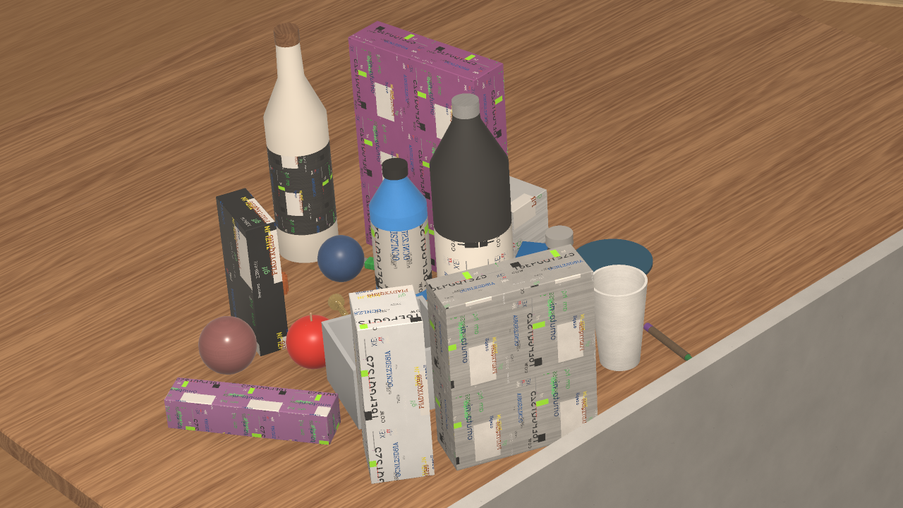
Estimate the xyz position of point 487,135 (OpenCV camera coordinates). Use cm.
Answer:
(3.9, -12.9, 257.3)

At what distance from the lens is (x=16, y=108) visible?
471.9 cm

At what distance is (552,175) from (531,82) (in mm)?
257

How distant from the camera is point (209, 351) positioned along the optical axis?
2652mm

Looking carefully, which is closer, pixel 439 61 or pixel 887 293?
pixel 887 293

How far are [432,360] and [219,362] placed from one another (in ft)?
0.93

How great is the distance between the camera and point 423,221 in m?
2.75

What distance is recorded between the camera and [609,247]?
2.87 metres

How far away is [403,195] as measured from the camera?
8.934 feet

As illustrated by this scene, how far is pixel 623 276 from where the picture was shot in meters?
2.64

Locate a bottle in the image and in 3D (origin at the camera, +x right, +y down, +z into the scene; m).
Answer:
[400, 231], at (-0.059, -0.027, 2.731)

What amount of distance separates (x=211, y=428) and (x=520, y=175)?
63.9cm

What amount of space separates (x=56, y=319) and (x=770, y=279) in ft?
2.79

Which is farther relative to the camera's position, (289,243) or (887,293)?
(289,243)

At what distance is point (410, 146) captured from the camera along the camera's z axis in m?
2.77

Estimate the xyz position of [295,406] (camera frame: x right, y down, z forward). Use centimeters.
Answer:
(-16.9, 16.6, 255.9)

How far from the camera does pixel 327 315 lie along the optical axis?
2780 millimetres

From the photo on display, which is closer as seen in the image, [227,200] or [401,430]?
[401,430]
